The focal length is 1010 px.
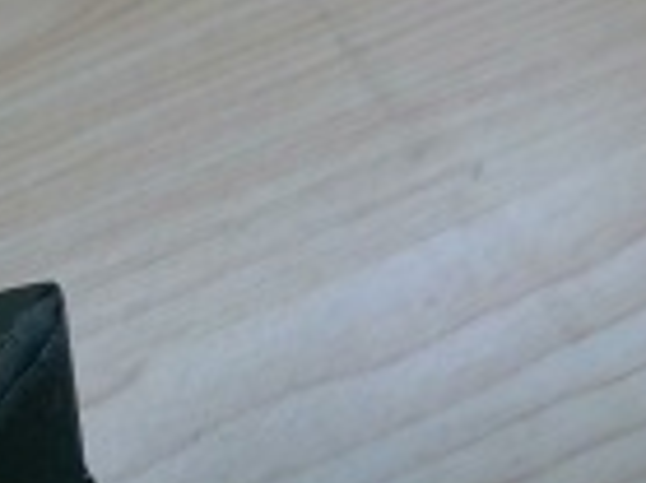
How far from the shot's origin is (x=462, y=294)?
0.172 meters

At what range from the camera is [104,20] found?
0.703 ft

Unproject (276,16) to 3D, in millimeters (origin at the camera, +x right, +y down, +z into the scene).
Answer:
(-9, -45, 212)

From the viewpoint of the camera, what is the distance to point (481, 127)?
19.3 cm

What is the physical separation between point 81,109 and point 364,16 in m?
0.059

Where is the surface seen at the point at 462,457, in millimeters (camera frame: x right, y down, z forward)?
(22, 34, 155)

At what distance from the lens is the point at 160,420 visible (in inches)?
6.37

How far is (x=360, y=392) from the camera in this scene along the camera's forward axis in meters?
0.163

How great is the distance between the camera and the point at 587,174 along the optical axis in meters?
0.185

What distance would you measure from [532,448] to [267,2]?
0.360 ft

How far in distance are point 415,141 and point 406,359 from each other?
0.152ft

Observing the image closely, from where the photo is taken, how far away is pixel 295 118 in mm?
197

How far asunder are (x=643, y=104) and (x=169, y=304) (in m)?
0.097

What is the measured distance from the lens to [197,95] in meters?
0.201

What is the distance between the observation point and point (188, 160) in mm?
192

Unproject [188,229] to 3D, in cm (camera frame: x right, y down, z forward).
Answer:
(-2.4, -0.2, 18.3)
